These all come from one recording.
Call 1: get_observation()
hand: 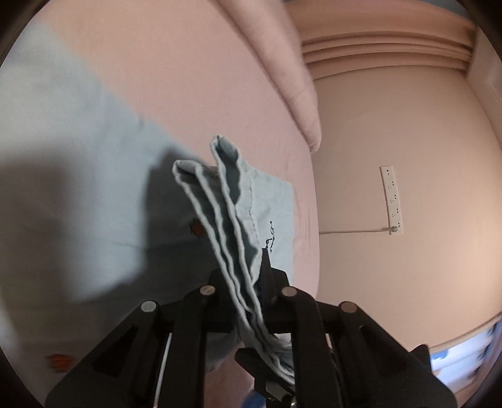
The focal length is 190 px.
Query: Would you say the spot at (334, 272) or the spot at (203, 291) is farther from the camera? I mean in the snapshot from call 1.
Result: The spot at (334, 272)
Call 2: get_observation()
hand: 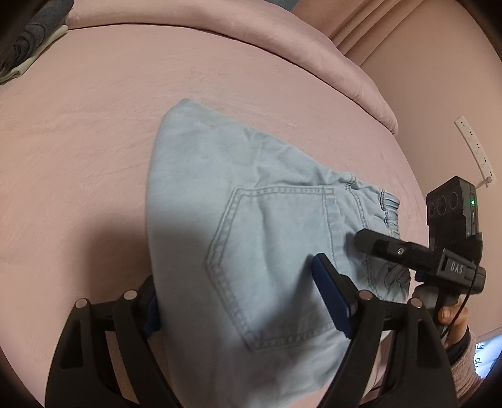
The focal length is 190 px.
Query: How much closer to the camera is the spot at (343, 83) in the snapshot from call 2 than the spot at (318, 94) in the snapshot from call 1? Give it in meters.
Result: 0.83 meters
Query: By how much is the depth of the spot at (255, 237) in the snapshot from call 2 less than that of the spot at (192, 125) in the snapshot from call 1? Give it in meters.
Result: 0.08 meters
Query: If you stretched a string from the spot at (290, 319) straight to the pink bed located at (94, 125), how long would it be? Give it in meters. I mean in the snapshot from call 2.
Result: Roughly 0.21 meters
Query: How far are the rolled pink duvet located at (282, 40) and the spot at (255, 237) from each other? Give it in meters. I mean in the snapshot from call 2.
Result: Roughly 0.47 meters
